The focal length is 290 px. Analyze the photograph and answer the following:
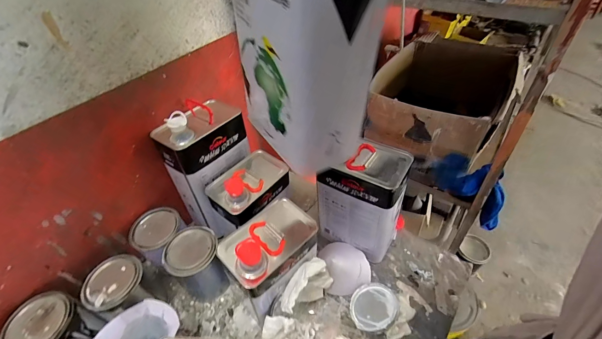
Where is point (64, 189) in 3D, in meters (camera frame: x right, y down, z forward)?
(-0.418, 0.035, 0.507)

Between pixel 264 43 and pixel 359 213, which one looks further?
pixel 359 213

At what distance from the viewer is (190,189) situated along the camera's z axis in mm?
617

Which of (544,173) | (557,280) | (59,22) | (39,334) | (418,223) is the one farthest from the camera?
(544,173)

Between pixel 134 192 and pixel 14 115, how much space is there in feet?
0.795

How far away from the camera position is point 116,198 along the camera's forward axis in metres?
0.587

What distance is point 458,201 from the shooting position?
924 mm

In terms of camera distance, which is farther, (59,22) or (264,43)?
(59,22)

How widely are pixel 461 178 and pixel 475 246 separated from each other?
26.84 inches

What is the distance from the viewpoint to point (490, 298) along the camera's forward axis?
1.309 m

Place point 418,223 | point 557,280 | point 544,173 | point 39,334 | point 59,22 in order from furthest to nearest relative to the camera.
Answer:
point 544,173, point 557,280, point 418,223, point 39,334, point 59,22

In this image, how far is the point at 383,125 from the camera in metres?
0.898

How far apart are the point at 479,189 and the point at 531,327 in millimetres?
472

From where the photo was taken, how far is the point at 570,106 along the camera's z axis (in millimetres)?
2104

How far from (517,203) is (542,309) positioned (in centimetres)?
50.3

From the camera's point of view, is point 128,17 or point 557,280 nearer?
point 128,17

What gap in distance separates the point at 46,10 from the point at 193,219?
514mm

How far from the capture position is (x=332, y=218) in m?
0.637

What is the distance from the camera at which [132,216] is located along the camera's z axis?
0.633 m

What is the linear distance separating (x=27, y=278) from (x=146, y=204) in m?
0.226

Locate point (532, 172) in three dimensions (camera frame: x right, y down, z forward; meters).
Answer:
(1.321, 0.020, 1.635)

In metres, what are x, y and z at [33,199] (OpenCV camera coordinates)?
(-0.442, 0.049, 0.473)

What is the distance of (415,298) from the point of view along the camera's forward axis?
0.599 metres
